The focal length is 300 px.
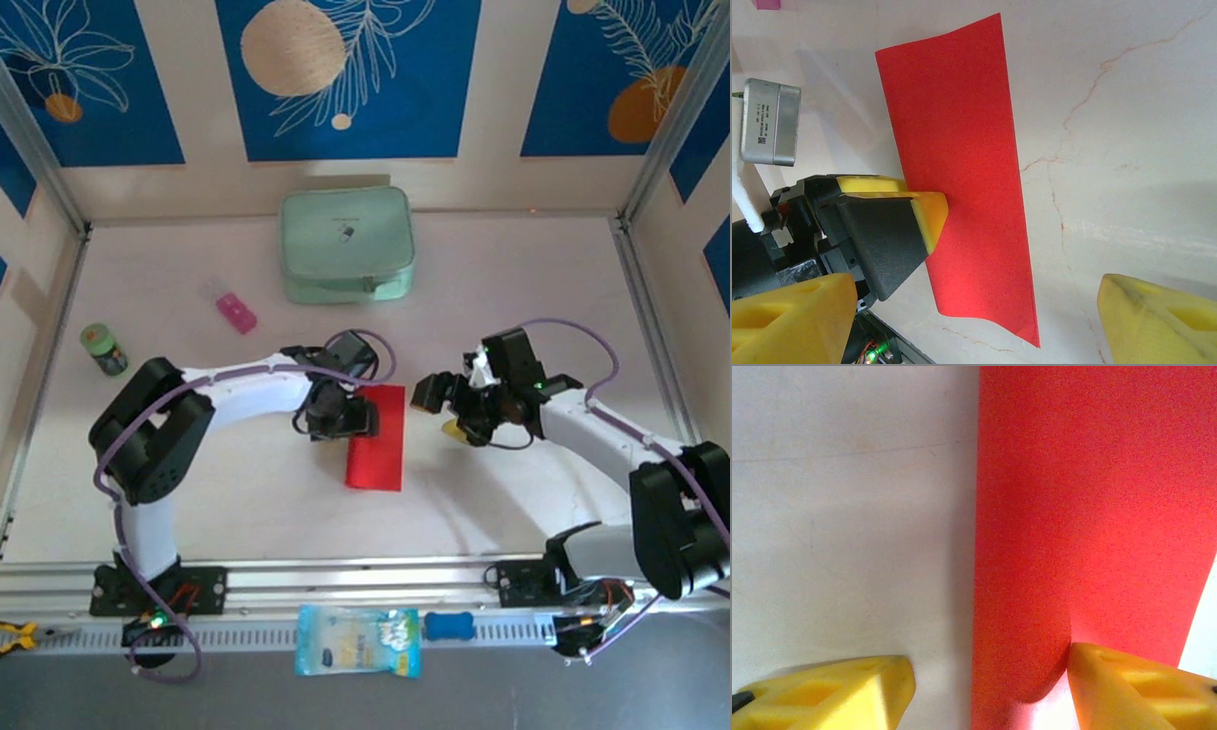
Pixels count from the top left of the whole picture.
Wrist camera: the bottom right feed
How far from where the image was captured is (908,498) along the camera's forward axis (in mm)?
71

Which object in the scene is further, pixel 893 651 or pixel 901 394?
pixel 893 651

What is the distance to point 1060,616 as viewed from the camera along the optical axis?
8.7cm

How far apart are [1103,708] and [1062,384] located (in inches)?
2.97

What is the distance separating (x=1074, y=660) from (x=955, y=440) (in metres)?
0.070

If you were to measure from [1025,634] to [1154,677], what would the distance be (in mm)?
33

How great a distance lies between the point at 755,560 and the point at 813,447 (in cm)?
3.0

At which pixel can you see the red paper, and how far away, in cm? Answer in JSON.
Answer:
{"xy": [1088, 517], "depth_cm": 7.9}

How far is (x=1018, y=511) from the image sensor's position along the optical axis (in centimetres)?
7.4

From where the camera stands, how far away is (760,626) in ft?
0.241

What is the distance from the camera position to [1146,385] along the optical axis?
72 millimetres

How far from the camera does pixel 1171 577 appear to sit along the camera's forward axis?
98 millimetres

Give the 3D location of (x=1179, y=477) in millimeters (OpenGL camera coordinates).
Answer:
(59, 20, -84)

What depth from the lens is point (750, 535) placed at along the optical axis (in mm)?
66

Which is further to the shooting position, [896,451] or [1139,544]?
[1139,544]

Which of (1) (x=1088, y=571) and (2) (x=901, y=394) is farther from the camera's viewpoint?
(1) (x=1088, y=571)

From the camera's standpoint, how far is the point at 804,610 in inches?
2.95

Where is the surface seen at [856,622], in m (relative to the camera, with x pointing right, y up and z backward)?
(-0.032, -0.020, -0.080)
